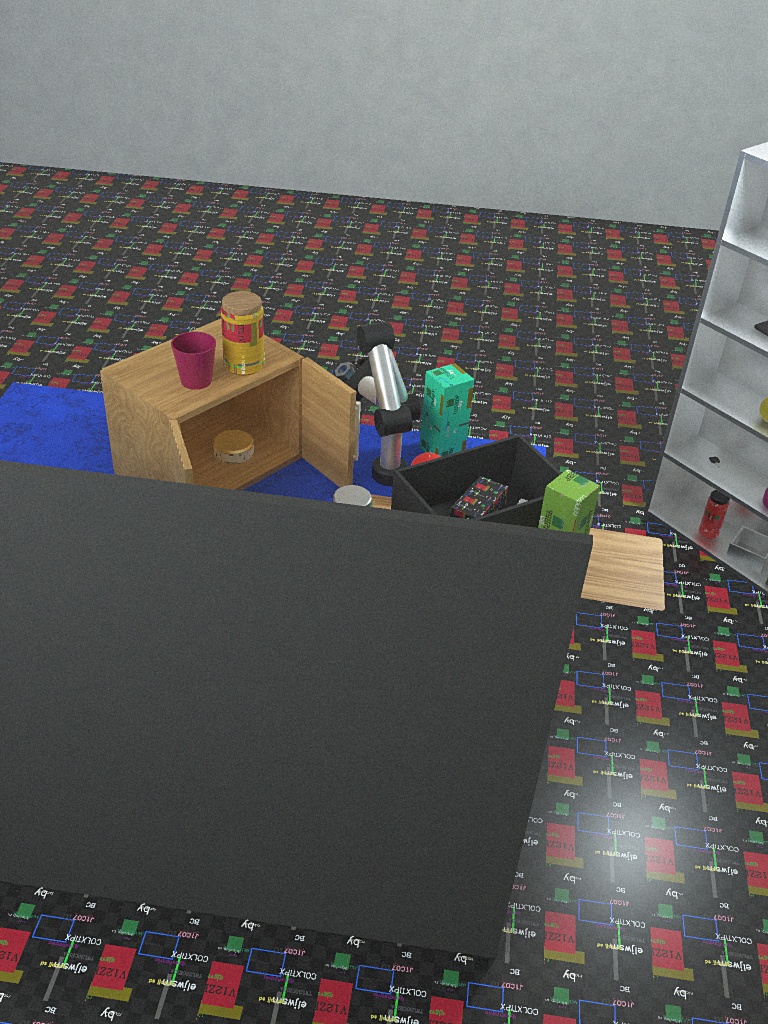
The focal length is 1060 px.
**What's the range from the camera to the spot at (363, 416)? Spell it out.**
Three hundred fifty-seven centimetres.

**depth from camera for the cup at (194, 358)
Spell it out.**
One hundred ninety-seven centimetres.

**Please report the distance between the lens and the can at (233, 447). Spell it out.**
Two hundred twenty-two centimetres.

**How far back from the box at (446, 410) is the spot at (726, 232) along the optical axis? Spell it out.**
Forty-five centimetres.

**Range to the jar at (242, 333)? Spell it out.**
Two hundred one centimetres.

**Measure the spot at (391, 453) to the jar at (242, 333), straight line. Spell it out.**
Forty centimetres.

